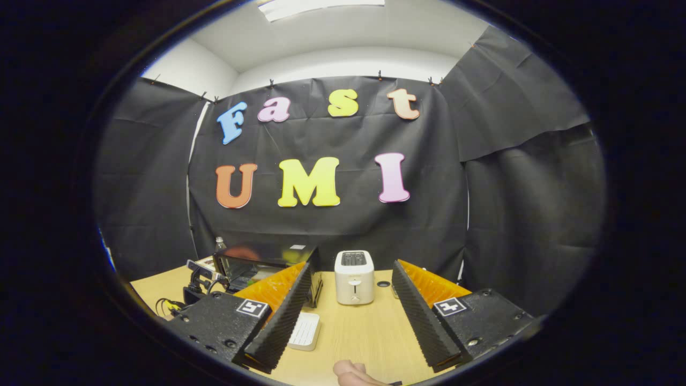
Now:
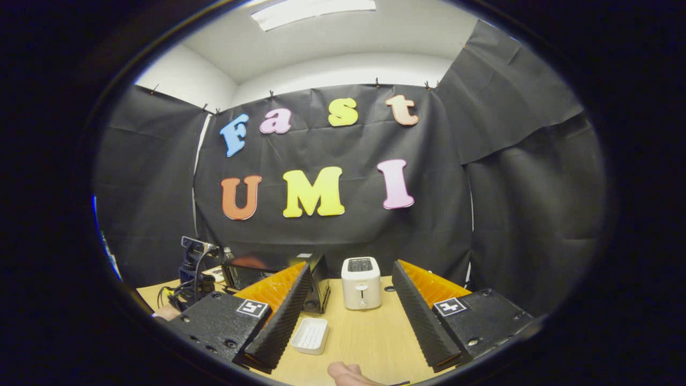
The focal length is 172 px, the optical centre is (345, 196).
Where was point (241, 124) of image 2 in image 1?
[239, 112]
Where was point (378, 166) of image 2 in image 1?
[376, 159]
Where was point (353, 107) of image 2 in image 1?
[354, 98]
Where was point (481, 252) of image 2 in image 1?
[475, 251]
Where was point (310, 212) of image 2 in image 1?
[304, 202]
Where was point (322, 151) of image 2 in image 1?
[320, 141]
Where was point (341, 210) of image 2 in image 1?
[336, 201]
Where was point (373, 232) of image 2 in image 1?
[367, 225]
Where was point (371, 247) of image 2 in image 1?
[364, 239]
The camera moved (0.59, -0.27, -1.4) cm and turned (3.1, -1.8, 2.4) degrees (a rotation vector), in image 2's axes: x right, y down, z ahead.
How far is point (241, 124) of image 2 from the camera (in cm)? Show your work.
In image 1: (239, 112)
Lens distortion: too large to triangulate
Estimated depth ≈ 98.9 cm
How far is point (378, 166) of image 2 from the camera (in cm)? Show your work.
In image 1: (376, 159)
Lens distortion: small
With the camera's turn undone = (376, 159) rotated by (-3.1, 1.8, -2.4) degrees = (380, 167)
Shift in x = 380 − 378 = 2 px, too small to triangulate
Estimated depth ≈ 95.3 cm
